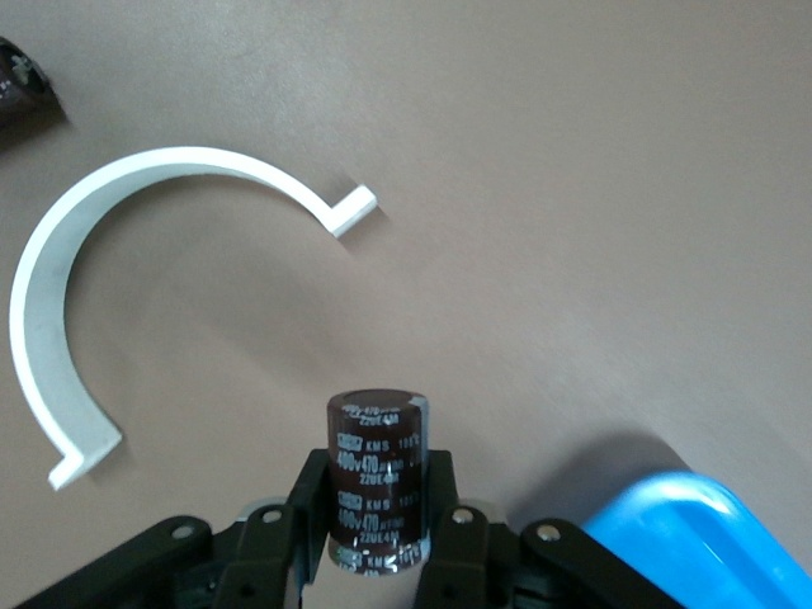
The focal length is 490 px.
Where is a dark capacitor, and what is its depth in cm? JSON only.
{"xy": [373, 478], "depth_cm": 12.8}
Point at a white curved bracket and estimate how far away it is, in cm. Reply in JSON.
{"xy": [74, 218], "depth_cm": 21.7}
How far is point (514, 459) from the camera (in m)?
0.253
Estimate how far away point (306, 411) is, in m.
0.248
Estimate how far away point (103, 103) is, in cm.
22.8
